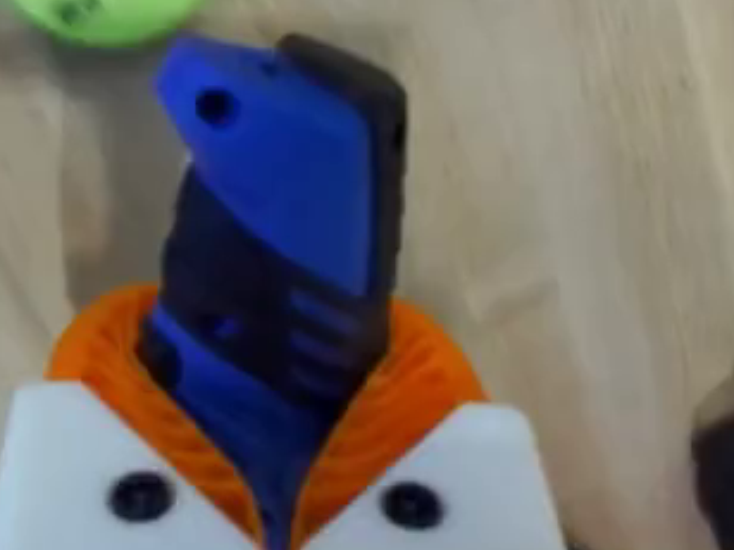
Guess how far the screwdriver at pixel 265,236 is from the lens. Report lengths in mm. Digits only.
160
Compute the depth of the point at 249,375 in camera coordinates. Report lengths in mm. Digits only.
167
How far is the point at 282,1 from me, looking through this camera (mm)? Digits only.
351
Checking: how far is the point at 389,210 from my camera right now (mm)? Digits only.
160
